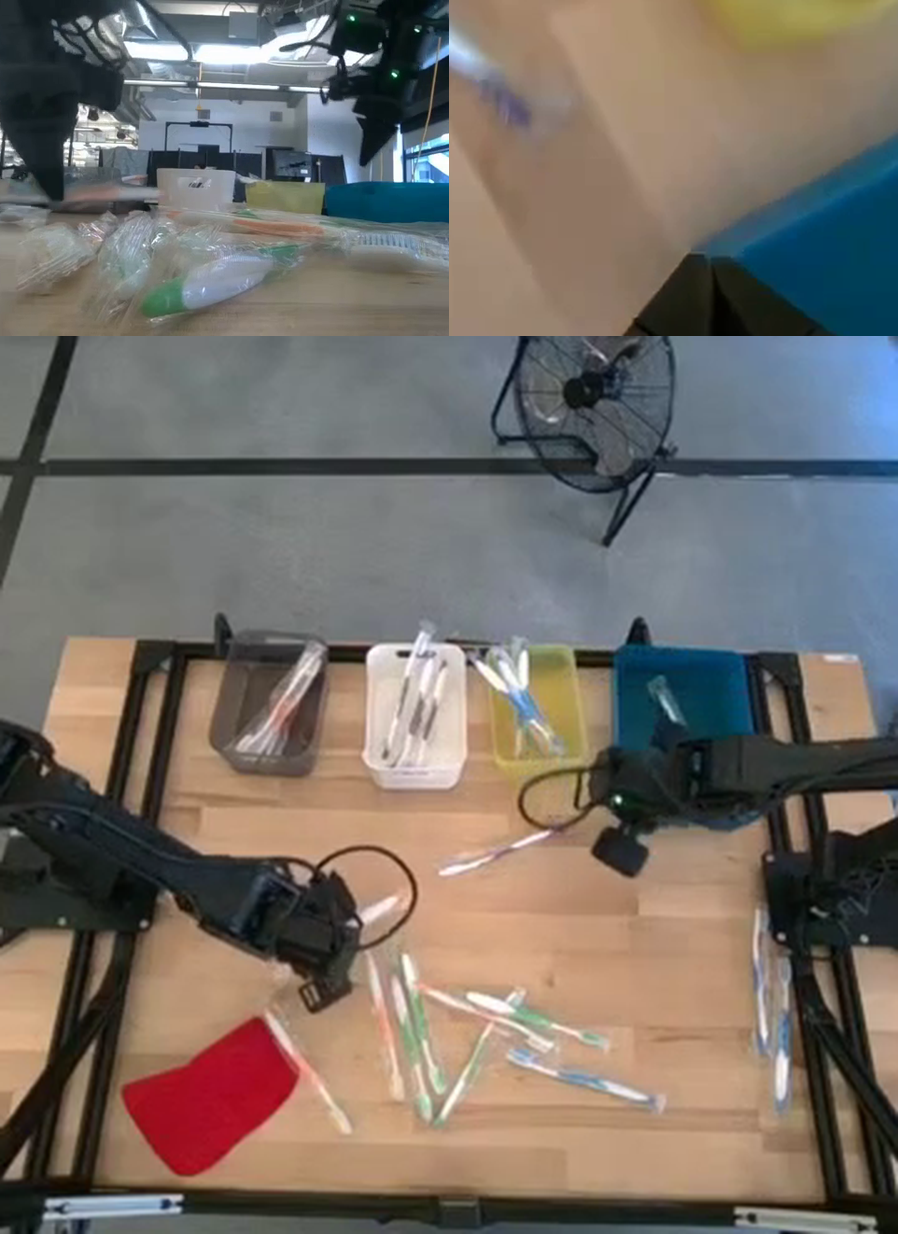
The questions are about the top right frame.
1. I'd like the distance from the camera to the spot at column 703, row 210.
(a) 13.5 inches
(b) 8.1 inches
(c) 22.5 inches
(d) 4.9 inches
b
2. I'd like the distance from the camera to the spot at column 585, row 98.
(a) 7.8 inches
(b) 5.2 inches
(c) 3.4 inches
a
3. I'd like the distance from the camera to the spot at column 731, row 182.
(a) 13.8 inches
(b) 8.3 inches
b
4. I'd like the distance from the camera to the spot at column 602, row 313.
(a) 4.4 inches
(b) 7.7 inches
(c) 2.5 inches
b
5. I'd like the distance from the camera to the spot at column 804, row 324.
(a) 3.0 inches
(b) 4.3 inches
a
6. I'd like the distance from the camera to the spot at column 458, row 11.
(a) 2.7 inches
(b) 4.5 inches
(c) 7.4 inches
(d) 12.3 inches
c
